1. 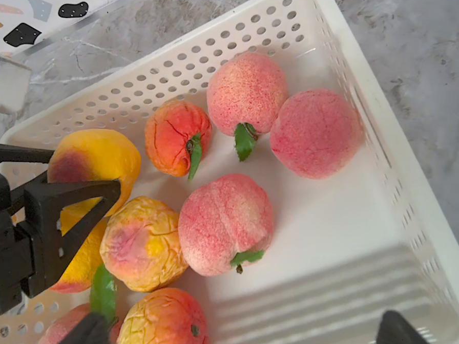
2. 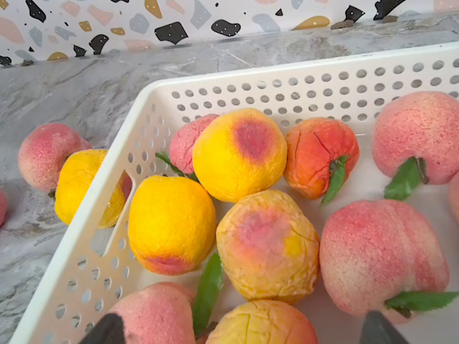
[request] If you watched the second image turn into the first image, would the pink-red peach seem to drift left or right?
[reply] Left.
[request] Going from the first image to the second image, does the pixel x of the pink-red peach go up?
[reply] Yes.
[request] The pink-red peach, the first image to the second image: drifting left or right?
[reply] Right.
